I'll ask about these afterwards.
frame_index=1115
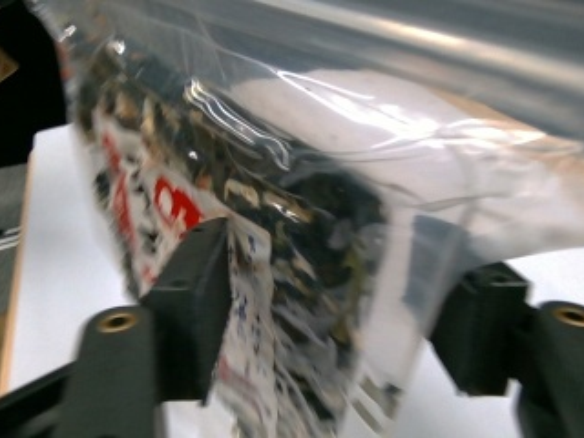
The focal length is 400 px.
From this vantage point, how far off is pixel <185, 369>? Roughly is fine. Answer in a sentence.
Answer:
The camera sees pixel <185, 369> at a depth of 7 cm.
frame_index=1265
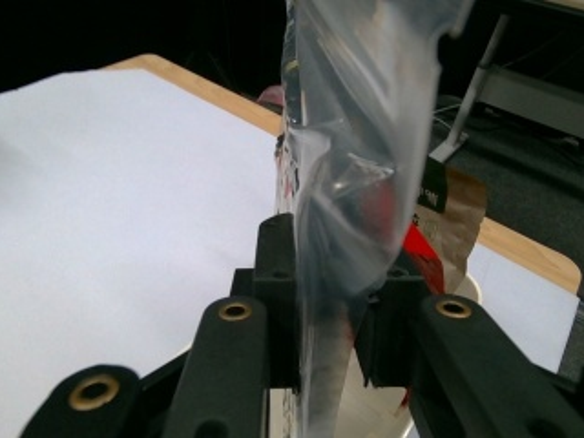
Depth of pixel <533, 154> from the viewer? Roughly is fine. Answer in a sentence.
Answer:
In camera coordinates, pixel <533, 154> has a depth of 183 cm.
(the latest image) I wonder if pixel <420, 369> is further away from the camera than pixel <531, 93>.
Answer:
No.
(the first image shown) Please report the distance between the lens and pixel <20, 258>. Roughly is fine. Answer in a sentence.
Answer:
In camera coordinates, pixel <20, 258> has a depth of 35 cm.
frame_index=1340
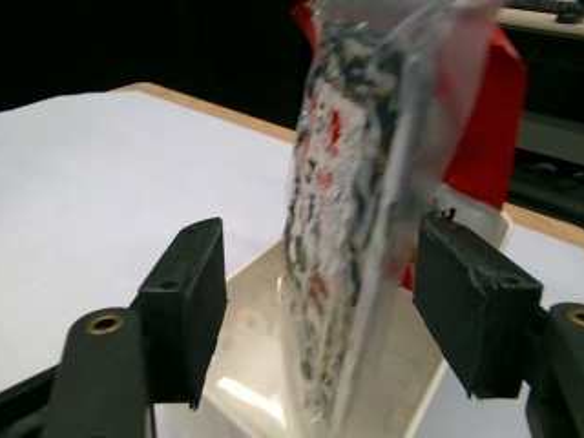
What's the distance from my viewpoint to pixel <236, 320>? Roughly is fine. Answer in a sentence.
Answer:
The distance between the lens and pixel <236, 320> is 29 cm.
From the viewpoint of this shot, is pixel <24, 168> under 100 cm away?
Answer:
Yes.
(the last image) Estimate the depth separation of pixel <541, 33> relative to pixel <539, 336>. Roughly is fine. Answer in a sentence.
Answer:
Measured from the camera, pixel <541, 33> sits behind pixel <539, 336> by 89 cm.
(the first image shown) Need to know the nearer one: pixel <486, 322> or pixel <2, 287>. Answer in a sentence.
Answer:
Of pixel <486, 322> and pixel <2, 287>, the one in front from the camera's view is pixel <486, 322>.
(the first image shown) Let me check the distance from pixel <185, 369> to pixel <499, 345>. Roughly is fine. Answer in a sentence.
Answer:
The estimated distance from pixel <499, 345> to pixel <185, 369> is 6 cm.
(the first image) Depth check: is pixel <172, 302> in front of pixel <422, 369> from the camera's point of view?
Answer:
Yes.
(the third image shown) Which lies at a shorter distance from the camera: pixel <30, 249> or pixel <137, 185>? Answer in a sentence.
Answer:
From the camera's viewpoint, the closer of pixel <30, 249> and pixel <137, 185> is pixel <30, 249>.
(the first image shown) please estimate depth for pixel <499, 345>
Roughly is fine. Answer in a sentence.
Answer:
The distance between the lens and pixel <499, 345> is 8 cm.
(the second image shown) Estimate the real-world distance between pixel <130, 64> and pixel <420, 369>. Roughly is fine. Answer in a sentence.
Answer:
The distance separating pixel <130, 64> and pixel <420, 369> is roughly 77 cm.
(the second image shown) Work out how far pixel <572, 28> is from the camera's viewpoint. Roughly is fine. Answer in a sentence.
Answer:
The depth of pixel <572, 28> is 90 cm.
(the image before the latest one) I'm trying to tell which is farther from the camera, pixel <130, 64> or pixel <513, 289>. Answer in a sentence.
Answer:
Of pixel <130, 64> and pixel <513, 289>, the more distant from the viewpoint is pixel <130, 64>.
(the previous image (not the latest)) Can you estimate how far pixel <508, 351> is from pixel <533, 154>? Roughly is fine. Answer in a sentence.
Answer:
The distance from pixel <533, 154> to pixel <508, 351> is 210 cm.
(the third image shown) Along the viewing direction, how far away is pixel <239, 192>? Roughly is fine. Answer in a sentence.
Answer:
Pixel <239, 192> lies at roughly 45 cm from the camera.
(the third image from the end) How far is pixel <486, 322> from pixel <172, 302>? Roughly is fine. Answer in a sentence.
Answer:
Between pixel <486, 322> and pixel <172, 302>, the distance is 6 cm.
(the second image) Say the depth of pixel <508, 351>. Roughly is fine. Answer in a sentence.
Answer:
The depth of pixel <508, 351> is 6 cm.
